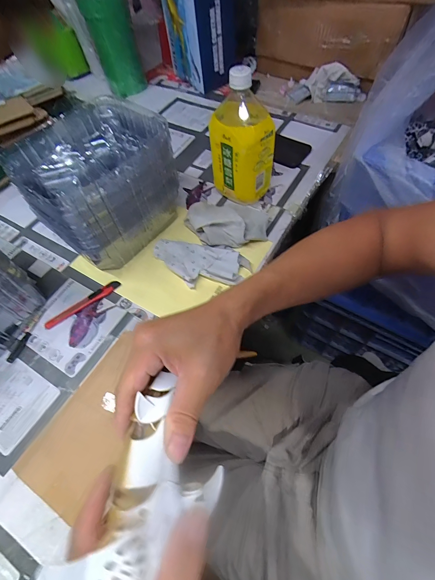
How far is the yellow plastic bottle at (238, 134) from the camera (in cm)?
48.1
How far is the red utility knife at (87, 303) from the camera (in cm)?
45.1
